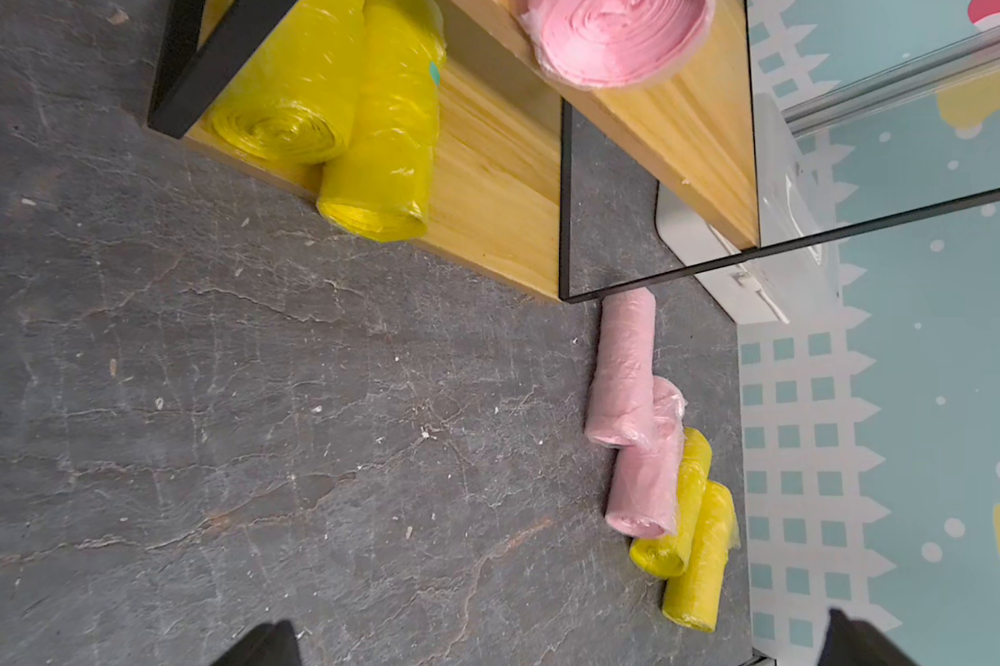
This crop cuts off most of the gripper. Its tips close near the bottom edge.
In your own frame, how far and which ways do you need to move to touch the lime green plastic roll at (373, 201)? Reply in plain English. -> The move that takes the tool tip to the lime green plastic roll at (373, 201), in its own frame, is 8.9 centimetres to the left, 2.6 centimetres up and 21.4 centimetres forward.
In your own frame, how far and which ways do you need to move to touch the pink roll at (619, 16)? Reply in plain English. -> The move that takes the tool tip to the pink roll at (619, 16), in its own frame, is 2.2 centimetres to the right, 9.8 centimetres up and 14.5 centimetres forward.
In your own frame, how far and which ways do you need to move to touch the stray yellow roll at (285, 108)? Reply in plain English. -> The move that takes the tool tip to the stray yellow roll at (285, 108), in its own frame, is 11.6 centimetres to the left, 6.8 centimetres up and 19.5 centimetres forward.
